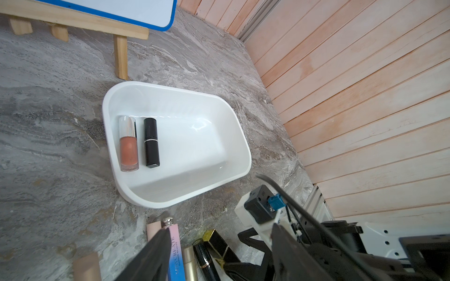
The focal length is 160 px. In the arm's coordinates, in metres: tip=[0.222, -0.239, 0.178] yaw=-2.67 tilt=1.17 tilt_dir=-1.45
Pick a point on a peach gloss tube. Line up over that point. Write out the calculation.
Peach gloss tube: pixel (128, 145)
Going straight down, the gripper lands at: (141, 244)
Gap right in the picture ≈ -0.051 m
Gap up in the picture ≈ 0.106 m
Picture right, in the arm's axes = (cos(yaw), sin(yaw)) = (cos(-2.67), sin(-2.67)) = (-0.891, -0.454)
Picture up, in the arm's axes = (-sin(yaw), cos(yaw)) = (0.454, -0.891)
Move = gap right × picture right + gap up × picture up = -0.051 × (-0.891, -0.454) + 0.106 × (0.454, -0.891) = (0.094, -0.071) m
Goal = tip + move = (0.222, -0.239) + (0.094, -0.071) = (0.316, -0.310) m
Length of the move = √(0.094² + (-0.071)²) = 0.118 m
Lined up to begin with (within 0.02 m)? 0.118 ≥ 0.02, so no
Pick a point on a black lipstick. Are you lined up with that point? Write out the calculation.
Black lipstick: pixel (150, 143)
Going straight down, the gripper lands at: (141, 244)
Gap right in the picture ≈ -0.025 m, ignoring height (the point only appears right of the landing spot because of the viewpoint)
Gap up in the picture ≈ 0.121 m
Picture right, in the arm's axes = (cos(yaw), sin(yaw)) = (cos(-2.67), sin(-2.67)) = (-0.891, -0.454)
Picture up, in the arm's axes = (-sin(yaw), cos(yaw)) = (0.454, -0.891)
Move = gap right × picture right + gap up × picture up = -0.025 × (-0.891, -0.454) + 0.121 × (0.454, -0.891) = (0.077, -0.096) m
Goal = tip + move = (0.222, -0.239) + (0.077, -0.096) = (0.299, -0.335) m
Length of the move = √(0.077² + (-0.096)²) = 0.123 m
Lined up (within 0.02 m)? 0.123 ≥ 0.02, so no
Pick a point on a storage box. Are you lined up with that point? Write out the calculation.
Storage box: pixel (194, 145)
Going straight down, the gripper lands at: (141, 244)
Gap right in the picture ≈ 0.059 m
Gap up in the picture ≈ 0.161 m
Picture right, in the arm's axes = (cos(yaw), sin(yaw)) = (cos(-2.67), sin(-2.67)) = (-0.891, -0.454)
Picture up, in the arm's axes = (-sin(yaw), cos(yaw)) = (0.454, -0.891)
Move = gap right × picture right + gap up × picture up = 0.059 × (-0.891, -0.454) + 0.161 × (0.454, -0.891) = (0.021, -0.170) m
Goal = tip + move = (0.222, -0.239) + (0.021, -0.170) = (0.243, -0.409) m
Length of the move = √(0.021² + (-0.170)²) = 0.171 m
Lined up (within 0.02 m)? 0.171 ≥ 0.02, so no
